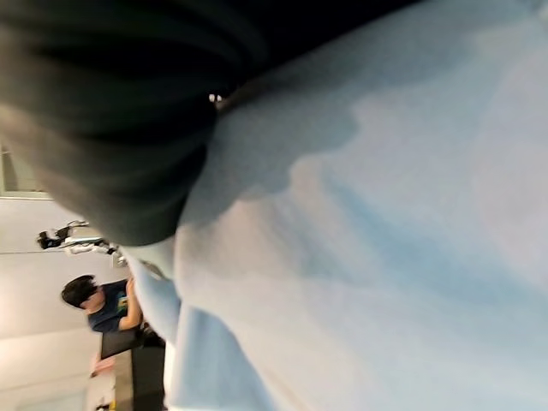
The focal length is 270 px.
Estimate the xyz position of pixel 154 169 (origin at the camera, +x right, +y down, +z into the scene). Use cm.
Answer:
(-2.7, -1.3, 6.8)

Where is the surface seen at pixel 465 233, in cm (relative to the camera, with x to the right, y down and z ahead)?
(4.8, 0.3, 6.4)

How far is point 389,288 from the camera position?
0.070m

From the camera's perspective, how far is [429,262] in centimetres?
6.7

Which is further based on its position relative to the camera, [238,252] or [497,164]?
[238,252]

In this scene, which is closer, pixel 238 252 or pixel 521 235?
pixel 521 235

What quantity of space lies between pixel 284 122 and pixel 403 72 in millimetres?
31

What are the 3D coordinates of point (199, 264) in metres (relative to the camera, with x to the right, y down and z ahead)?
(-0.020, 0.015, 0.087)

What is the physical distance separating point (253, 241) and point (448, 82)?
6.2cm

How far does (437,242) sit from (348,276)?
0.023 m

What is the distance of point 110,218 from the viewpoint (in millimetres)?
80

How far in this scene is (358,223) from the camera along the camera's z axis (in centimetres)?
7.0

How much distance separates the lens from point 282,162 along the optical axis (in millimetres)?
77

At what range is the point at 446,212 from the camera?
6.5 centimetres

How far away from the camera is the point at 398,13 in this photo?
0.214 ft

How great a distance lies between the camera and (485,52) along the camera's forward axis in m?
0.061

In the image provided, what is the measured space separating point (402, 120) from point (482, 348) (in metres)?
0.059

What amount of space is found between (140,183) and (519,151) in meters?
0.089

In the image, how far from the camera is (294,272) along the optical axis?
0.253 ft

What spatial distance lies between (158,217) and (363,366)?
0.074 meters
